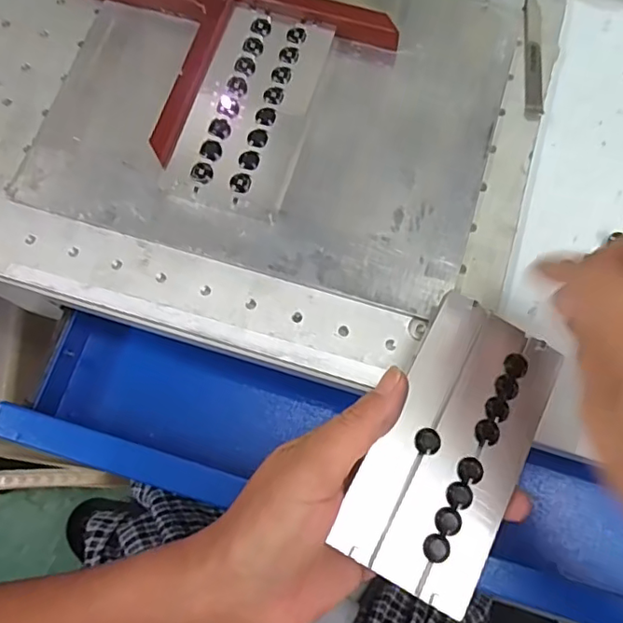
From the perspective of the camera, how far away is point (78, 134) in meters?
0.32

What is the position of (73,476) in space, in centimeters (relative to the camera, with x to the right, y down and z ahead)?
(-34.8, 24.0, 83.9)

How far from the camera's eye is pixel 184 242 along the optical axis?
0.30 metres

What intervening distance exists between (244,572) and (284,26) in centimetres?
28.9

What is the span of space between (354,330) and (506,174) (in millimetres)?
123

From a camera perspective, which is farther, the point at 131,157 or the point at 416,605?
the point at 416,605

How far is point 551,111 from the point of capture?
1.073 ft

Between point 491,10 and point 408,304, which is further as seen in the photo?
point 491,10

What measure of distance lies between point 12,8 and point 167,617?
35.9 cm

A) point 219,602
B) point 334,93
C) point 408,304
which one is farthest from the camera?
point 334,93

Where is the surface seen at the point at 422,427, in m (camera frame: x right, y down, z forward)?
(0.048, 0.050, 0.242)

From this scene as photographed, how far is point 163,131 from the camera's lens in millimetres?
305

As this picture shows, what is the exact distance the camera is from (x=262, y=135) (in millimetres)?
308

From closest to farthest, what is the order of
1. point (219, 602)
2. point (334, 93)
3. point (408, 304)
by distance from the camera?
point (219, 602) < point (408, 304) < point (334, 93)

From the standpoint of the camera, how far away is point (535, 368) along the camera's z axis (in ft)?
0.84

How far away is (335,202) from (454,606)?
7.80 inches

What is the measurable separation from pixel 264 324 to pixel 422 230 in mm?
97

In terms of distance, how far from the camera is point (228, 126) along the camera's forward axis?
310 mm

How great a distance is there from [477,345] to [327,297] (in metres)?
0.08

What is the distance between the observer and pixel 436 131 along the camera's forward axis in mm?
316

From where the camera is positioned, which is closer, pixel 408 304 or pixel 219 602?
pixel 219 602

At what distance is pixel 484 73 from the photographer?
1.066 feet

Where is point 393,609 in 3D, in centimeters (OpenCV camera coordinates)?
(4.9, 17.9, 34.2)
